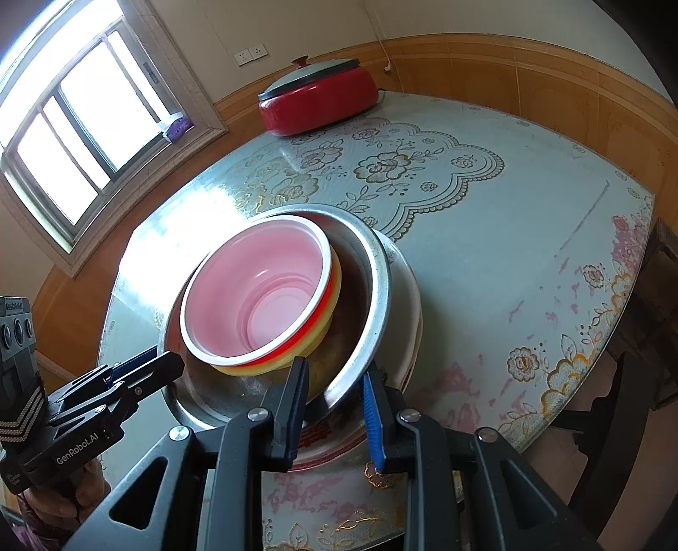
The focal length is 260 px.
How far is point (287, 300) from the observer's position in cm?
18.8

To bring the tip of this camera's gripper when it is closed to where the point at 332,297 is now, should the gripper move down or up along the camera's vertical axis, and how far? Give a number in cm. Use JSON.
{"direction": "up", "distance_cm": 3.5}

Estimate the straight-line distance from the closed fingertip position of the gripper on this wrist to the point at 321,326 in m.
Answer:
0.02

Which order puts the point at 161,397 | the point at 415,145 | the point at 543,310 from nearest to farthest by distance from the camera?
the point at 543,310, the point at 161,397, the point at 415,145

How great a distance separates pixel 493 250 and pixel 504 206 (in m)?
0.07

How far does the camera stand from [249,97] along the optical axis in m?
1.05

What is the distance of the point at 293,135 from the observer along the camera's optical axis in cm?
59.1

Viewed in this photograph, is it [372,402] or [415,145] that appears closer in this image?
[372,402]

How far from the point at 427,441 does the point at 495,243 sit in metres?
0.21

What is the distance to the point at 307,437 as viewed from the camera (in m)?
0.11

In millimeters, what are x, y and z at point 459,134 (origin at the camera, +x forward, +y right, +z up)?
(344, 216, 277)

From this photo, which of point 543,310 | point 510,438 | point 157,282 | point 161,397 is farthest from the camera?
point 157,282

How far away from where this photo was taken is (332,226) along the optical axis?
0.580 ft

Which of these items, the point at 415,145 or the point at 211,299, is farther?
the point at 415,145

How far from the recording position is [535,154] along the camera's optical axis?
260 mm

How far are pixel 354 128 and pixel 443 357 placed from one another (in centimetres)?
51.5

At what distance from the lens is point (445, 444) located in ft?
0.20

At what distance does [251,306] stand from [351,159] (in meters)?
0.32

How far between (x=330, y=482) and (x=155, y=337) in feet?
1.02

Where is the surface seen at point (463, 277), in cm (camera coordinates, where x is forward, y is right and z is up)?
(20.4, 11.1, 1.5)

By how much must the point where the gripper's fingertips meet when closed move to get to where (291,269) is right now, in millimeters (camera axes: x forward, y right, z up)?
(61, -32, 56)

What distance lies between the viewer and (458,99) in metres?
1.01

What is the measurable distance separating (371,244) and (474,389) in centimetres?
12.1

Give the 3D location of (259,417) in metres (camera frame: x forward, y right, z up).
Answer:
(0.075, -0.024, -0.039)

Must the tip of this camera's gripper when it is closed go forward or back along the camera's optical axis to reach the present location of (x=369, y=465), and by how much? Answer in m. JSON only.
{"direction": "forward", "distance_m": 0.020}

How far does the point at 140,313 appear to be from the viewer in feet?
1.19
